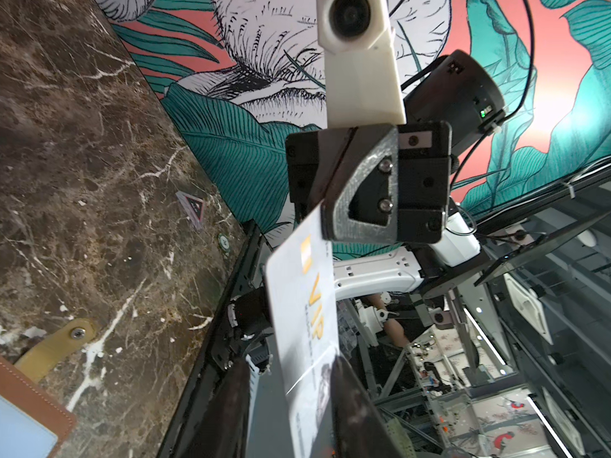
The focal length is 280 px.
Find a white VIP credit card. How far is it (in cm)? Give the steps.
Position in the image: (299, 268)
Endpoints: (296, 228), (311, 446)
Size in the image = √((311 − 296)² + (446 − 228)²) = 219 px
Real size ≈ 7.8 cm
Depth = focal length × real size ÷ size in the image = 280 × 7.8 ÷ 219 = 10.0 cm
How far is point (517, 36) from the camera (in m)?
0.561
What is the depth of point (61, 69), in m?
0.379
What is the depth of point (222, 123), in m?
0.669
